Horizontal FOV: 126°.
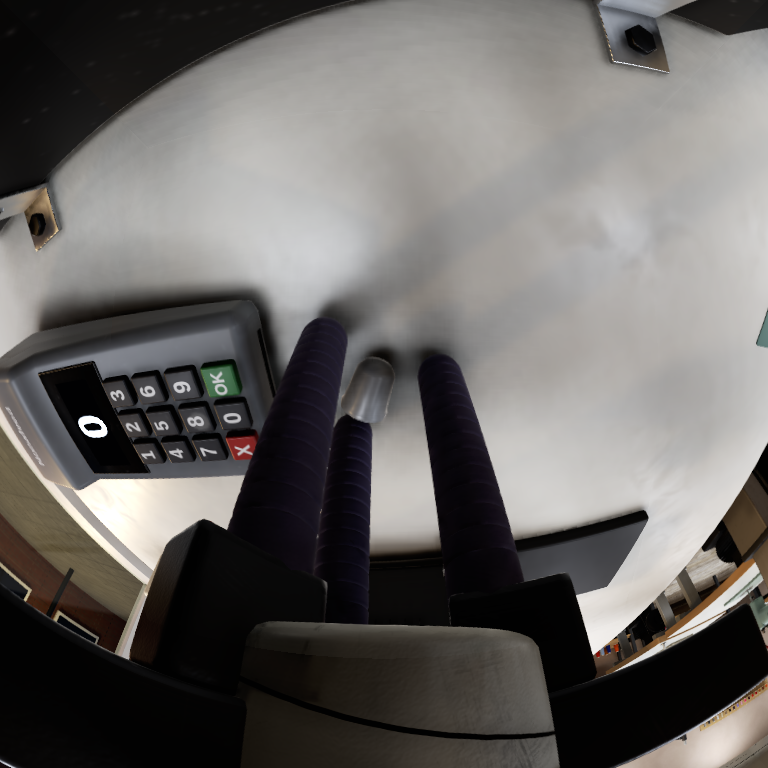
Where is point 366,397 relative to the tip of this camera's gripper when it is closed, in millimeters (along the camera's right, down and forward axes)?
(-2, 9, -11)

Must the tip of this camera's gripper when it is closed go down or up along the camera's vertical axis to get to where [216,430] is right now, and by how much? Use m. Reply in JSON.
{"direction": "down", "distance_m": 0.023}

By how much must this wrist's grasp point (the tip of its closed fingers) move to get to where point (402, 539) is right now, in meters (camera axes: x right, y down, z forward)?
(0.016, 0.104, 0.069)

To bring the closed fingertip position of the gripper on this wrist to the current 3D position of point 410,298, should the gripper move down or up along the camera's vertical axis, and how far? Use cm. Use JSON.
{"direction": "up", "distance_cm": 2.7}

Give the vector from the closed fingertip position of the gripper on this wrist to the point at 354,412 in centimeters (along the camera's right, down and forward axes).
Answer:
(-0.7, 1.5, -0.9)

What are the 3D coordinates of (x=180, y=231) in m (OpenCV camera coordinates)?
(-0.080, -0.060, 0.112)

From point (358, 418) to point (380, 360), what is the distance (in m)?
0.024

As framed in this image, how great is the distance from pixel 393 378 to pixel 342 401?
0.87 inches

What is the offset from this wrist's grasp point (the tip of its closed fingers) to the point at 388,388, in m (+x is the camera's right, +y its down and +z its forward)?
(0.006, 0.006, -0.010)

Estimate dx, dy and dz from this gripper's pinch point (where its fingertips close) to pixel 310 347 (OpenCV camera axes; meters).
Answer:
(-0.017, -0.007, -0.040)

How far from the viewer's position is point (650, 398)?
0.140 m

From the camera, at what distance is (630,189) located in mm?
92

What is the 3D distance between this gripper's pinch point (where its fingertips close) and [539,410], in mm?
77

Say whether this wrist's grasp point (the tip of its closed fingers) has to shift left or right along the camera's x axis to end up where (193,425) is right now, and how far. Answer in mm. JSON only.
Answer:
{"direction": "left", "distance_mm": 72}

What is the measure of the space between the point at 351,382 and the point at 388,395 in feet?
0.049

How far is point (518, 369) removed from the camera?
0.137 m

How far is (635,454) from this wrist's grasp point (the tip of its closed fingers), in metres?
0.156

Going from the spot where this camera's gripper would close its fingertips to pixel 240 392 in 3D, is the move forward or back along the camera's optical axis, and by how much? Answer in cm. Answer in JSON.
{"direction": "back", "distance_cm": 1.9}

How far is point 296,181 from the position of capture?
4.03 inches

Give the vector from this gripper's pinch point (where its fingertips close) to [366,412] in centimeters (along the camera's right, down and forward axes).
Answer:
(-0.2, 1.5, -0.9)
